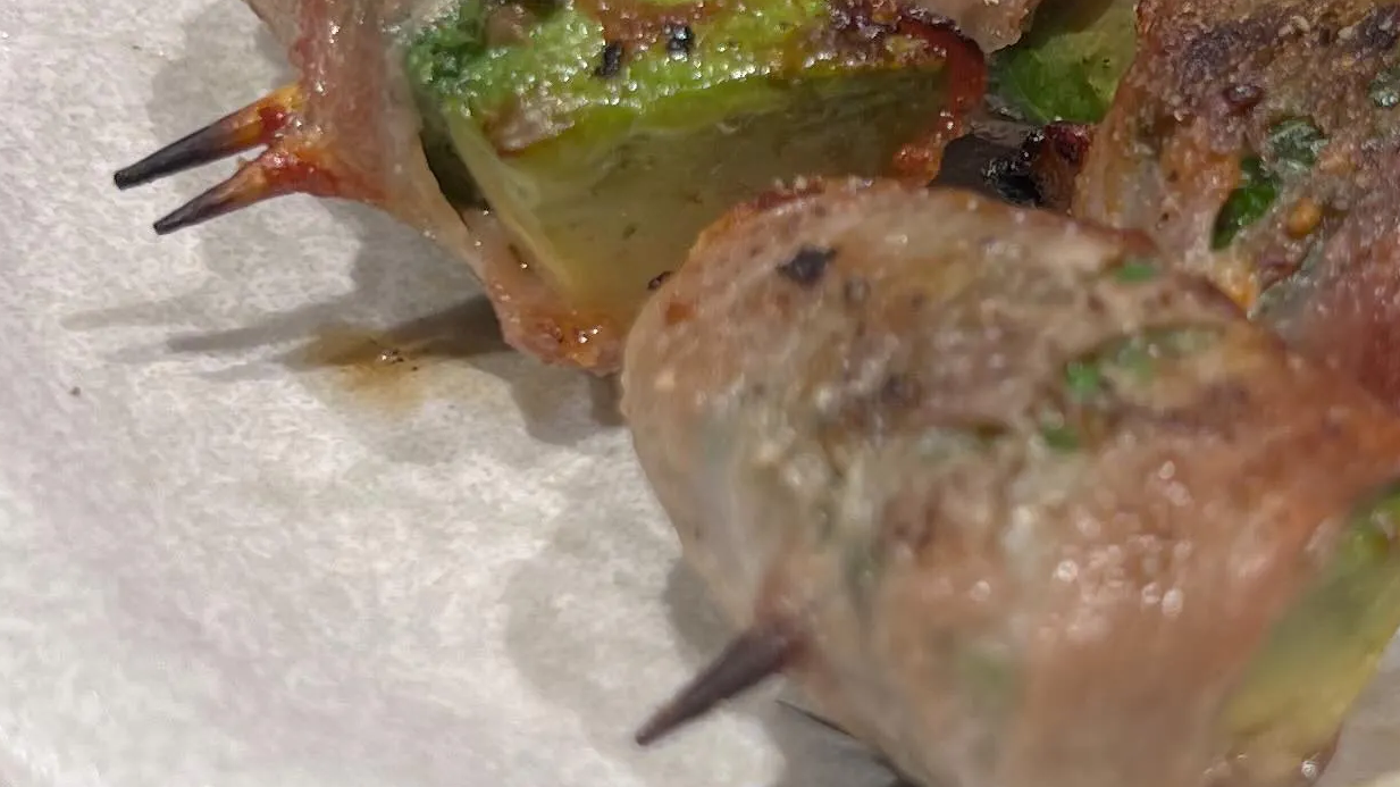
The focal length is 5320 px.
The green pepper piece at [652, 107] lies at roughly 13.1 in from the camera.
